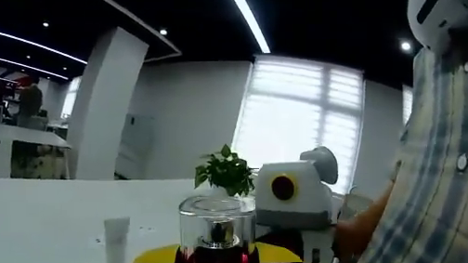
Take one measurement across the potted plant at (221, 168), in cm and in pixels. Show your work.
True size ≈ 31.6 cm
Edge pixels: (203, 164), (251, 175)
Size in the image = √((251 - 203)² + (175 - 164)²) = 49 px
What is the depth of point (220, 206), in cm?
9.8
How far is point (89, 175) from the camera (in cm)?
244.8
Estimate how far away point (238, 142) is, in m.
2.782
